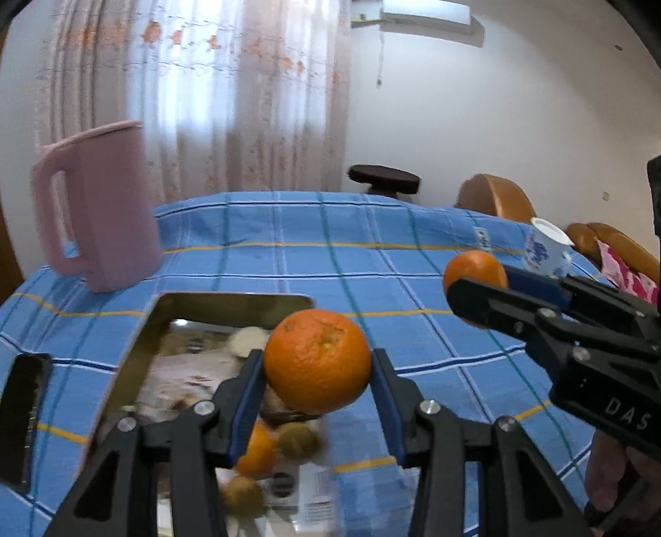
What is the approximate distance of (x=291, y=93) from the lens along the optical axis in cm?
150.1

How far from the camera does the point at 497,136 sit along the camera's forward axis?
6.374 ft

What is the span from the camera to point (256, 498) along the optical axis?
0.357ft

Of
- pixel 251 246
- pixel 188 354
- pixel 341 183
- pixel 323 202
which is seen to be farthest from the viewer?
pixel 341 183

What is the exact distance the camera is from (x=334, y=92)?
1.975 meters

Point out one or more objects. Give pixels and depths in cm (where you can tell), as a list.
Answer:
- pink jug [99,210]: 23.2 cm
- open metal tin [148,335]: 19.1 cm
- black phone [20,414]

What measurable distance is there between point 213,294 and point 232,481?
6.23 inches

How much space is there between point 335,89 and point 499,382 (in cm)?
242.7

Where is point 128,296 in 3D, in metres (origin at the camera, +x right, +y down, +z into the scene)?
(-0.253, 0.031, 0.270)

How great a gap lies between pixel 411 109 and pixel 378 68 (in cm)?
50.5

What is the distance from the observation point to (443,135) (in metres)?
2.145

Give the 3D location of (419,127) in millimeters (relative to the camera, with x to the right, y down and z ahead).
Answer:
(832, -1325, 2190)

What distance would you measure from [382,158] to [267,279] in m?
2.431

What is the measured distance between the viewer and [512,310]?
91 millimetres

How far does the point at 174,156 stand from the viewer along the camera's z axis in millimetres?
925

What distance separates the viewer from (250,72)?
1087 millimetres

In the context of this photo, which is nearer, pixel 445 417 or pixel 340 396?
pixel 445 417

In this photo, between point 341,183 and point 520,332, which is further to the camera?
point 341,183
